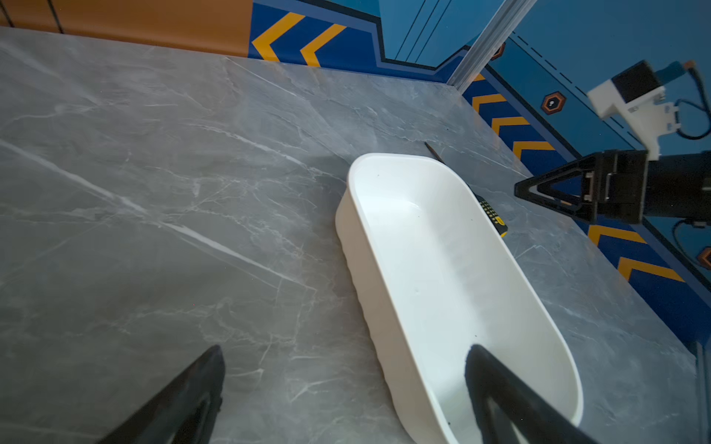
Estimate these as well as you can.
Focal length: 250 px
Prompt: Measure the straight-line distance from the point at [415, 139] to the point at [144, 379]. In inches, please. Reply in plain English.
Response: It's about 17 inches.

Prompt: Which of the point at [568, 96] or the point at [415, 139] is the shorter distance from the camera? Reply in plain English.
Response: That's the point at [415, 139].

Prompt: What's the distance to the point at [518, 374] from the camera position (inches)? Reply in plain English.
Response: The camera is 10 inches from the point at [518, 374].

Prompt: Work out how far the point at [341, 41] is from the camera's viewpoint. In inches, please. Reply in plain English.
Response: Roughly 18 inches from the viewpoint.

